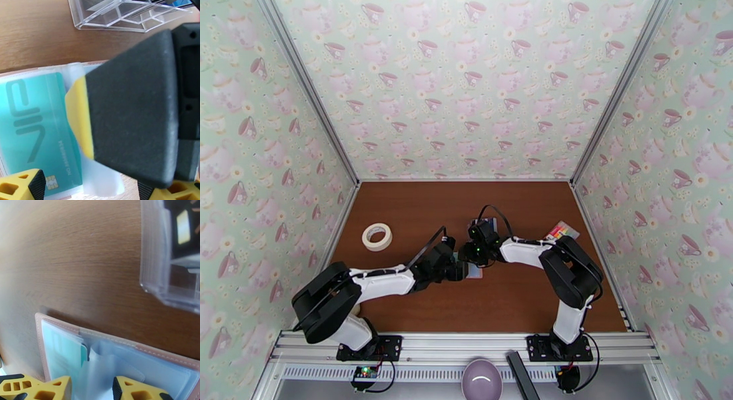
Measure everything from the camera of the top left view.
Input: I need to point straight at the teal plastic credit card at [31, 128]. How much left/right, how much up/down?
Output: It needs 4.3 cm to the left and 2.0 cm up.
Input: how far in front of the tool tip is the teal plastic credit card at [31, 128], along the approach
Output: 2.1 cm forward.
